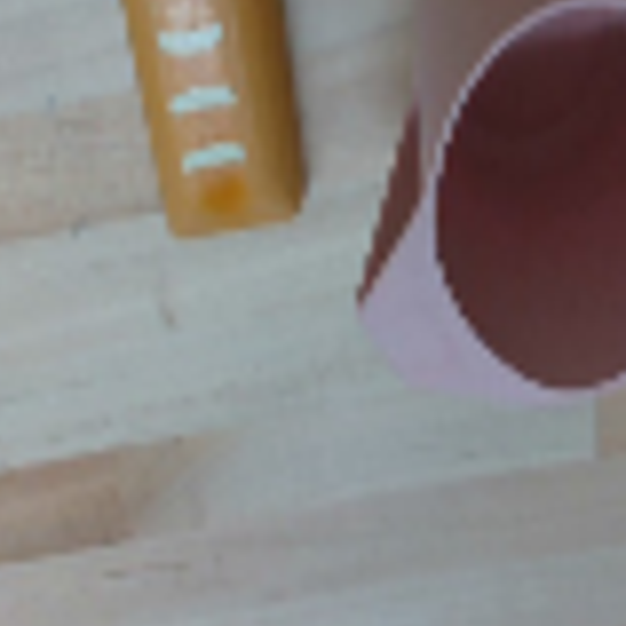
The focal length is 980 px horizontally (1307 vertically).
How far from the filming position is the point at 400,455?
399 mm

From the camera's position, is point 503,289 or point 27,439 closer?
point 503,289

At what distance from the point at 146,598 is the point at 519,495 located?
0.537ft

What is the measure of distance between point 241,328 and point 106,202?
6.1 cm

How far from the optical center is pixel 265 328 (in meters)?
0.379

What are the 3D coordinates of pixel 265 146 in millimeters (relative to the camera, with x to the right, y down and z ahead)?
(-16, -41, 323)

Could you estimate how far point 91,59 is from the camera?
0.340 metres

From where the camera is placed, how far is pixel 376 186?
1.158ft

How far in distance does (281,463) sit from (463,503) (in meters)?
0.077

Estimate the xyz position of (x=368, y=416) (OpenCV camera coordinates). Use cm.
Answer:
(2.2, 3.1, 39.2)

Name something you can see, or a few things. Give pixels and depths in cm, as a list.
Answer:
- pink cup [566, 178]: 31.4 cm
- orange block [194, 19]: 30.5 cm

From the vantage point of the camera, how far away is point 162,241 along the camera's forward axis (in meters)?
0.366

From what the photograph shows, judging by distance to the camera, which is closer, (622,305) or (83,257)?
(622,305)

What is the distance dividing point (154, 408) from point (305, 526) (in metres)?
0.074

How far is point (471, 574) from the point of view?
1.386 ft

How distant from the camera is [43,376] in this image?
39.2 centimetres

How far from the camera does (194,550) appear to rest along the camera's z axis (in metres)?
0.423
